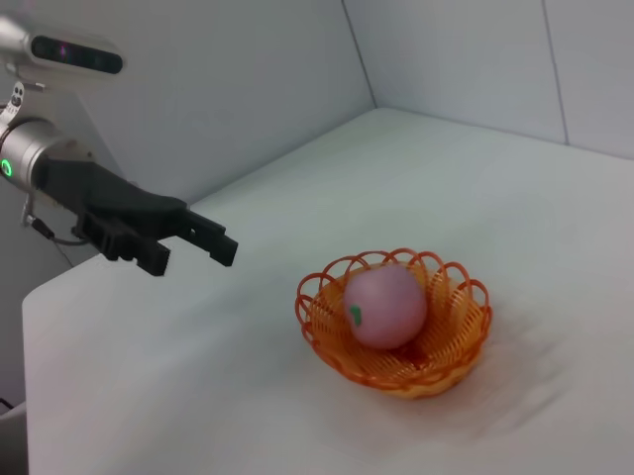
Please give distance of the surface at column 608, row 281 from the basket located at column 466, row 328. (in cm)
12.8 cm
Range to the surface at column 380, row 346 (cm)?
50.0 cm
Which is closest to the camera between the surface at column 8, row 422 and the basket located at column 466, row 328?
The basket located at column 466, row 328
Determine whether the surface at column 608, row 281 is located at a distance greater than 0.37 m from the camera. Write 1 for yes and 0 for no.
1
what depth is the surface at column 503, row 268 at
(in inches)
22.2 in
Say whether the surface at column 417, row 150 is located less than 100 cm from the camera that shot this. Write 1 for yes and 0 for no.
1
